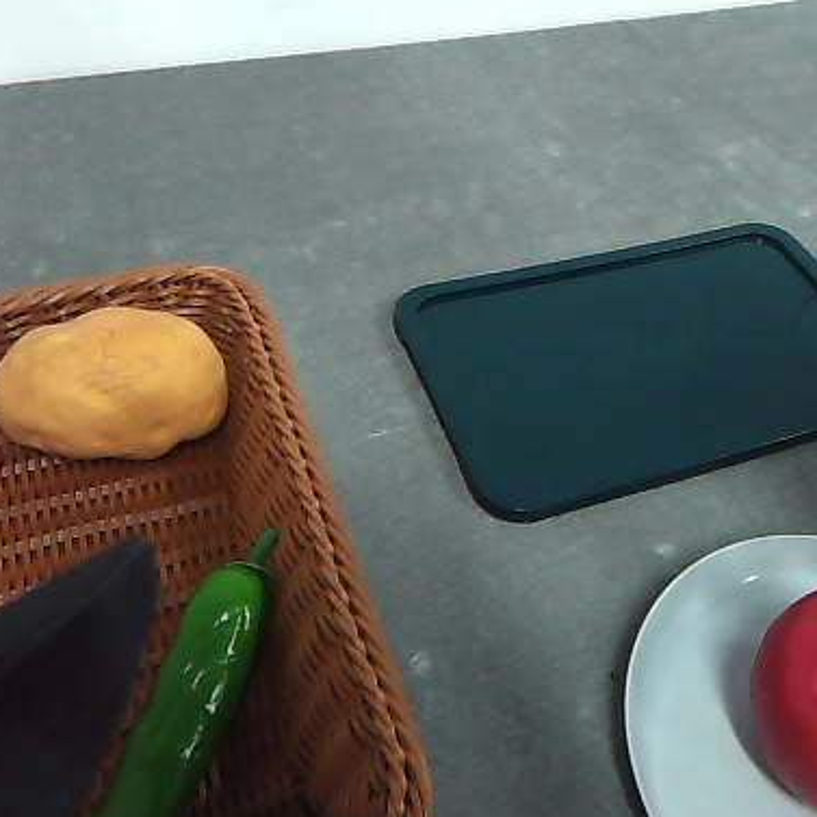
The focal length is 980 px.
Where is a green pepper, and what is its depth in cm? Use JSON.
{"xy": [200, 679], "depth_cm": 34.7}
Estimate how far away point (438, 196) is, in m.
0.64
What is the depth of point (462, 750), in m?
0.38
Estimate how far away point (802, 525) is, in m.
0.48
